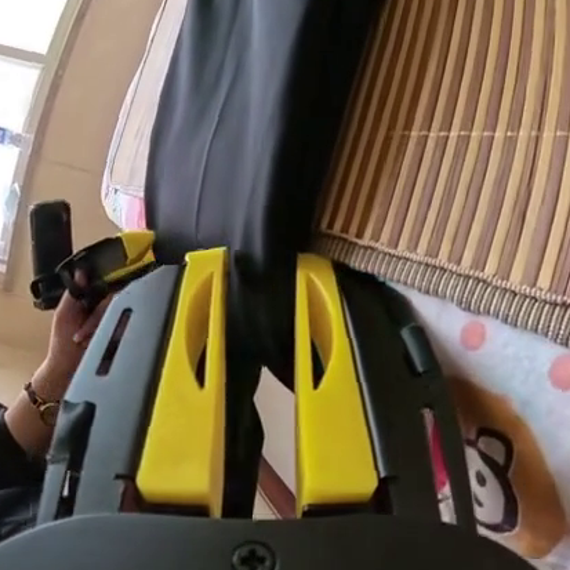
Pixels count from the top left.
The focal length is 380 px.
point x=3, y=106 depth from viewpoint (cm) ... 122.2
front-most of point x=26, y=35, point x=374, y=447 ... point x=374, y=447
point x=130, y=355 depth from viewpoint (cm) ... 8.0
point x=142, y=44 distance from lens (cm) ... 124.7
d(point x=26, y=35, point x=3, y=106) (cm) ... 33.8
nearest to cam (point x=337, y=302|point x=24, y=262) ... point x=337, y=302
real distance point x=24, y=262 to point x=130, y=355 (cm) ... 158.6
